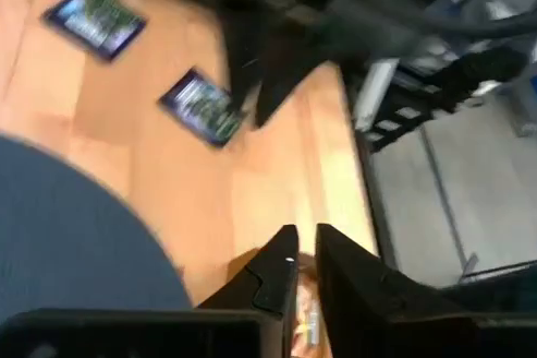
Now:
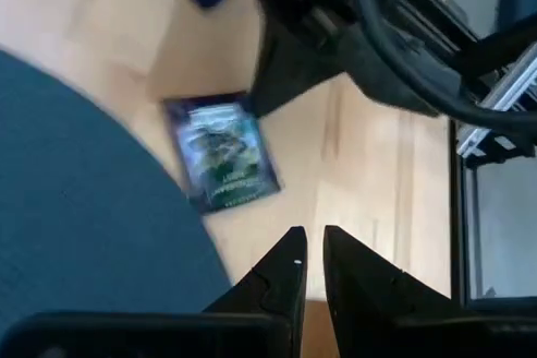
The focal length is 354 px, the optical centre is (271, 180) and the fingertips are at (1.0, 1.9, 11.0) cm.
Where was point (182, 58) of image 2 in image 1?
[97, 102]
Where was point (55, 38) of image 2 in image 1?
out of view
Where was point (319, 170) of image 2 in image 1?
[230, 165]
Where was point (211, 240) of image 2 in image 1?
[159, 245]
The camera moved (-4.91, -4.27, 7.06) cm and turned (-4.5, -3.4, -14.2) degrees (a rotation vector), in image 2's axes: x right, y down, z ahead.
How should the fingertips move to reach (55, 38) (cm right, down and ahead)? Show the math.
In image 1: out of view, so can't triangulate
Estimated depth ≈ 18.7 cm
Right of the camera ≈ -11.6 cm
Down from the camera ≈ -7.6 cm
Offset = (right, down, depth) - fingertips = (-11.6, -7.6, 18.7) - (1.0, 1.9, 11.0) = (-12.6, -9.5, 7.7) cm
Is that point where the fingertips would close? no
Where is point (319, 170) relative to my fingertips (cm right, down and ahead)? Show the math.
In image 1: (230, 165)
Lens distortion: small
Corrected for the turn = (230, 165) rotated by (4.5, 3.4, 14.2) degrees = (259, 130)
Disparity in x = 259 - 319 = -60 px
Pixels from centre = 259 - 271 = -12 px
Depth = (focal length * move right - pixels from centre * move ahead) / disparity = (354 * (-4.91) - (-12) * 7.06) / (-60) = (-1738.14 - (-84.72)) / (-60) = -1653.42 / (-60) = 27.6 cm
Right of the camera = (x - centre x) * depth / focal length = (319 - 271) * 27.6 / 354 = 3.7 cm
Down from the camera = (y - centre y) * depth / focal length = (170 - 180) * 27.6 / 354 = -0.8 cm
Offset = (right, down, depth) - fingertips = (3.7, -0.8, 27.6) - (1.0, 1.9, 11.0) = (2.7, -2.7, 16.6) cm
Is that point where the fingertips would close? no
